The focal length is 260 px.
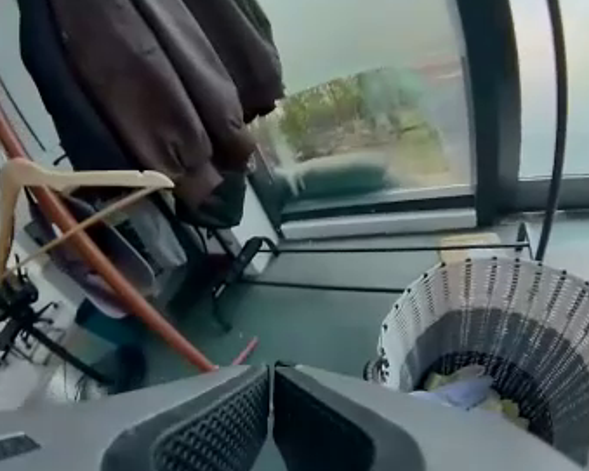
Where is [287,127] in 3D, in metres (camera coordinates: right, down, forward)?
(-0.026, -0.456, 1.058)

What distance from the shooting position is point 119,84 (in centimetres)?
34.8

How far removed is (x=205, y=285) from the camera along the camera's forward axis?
119.7 centimetres

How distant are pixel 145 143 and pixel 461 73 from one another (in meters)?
0.928

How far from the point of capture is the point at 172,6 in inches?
15.12

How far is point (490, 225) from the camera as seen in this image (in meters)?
0.895

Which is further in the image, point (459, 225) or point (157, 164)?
point (459, 225)

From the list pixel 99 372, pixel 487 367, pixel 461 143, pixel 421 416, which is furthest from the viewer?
pixel 99 372

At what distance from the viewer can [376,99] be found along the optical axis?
2.823ft

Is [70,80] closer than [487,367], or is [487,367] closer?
[70,80]

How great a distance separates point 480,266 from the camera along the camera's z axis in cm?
40.9

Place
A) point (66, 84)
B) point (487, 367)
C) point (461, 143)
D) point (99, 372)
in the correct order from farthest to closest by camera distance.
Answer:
point (99, 372) > point (461, 143) > point (487, 367) > point (66, 84)

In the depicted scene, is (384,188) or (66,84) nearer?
(66,84)

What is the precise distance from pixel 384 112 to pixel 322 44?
32.6 centimetres

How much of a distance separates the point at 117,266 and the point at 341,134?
2.958ft

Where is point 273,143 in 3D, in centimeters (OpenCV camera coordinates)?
(-9.1, -41.3, 112.9)

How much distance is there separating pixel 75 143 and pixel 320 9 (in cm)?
81.3

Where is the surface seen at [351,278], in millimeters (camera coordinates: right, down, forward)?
(221, 167, 992)

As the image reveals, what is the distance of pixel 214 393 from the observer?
80 millimetres

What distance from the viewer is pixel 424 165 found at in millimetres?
969

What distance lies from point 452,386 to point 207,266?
3.512ft

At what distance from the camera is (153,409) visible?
6.3 centimetres

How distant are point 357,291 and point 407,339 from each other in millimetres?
481
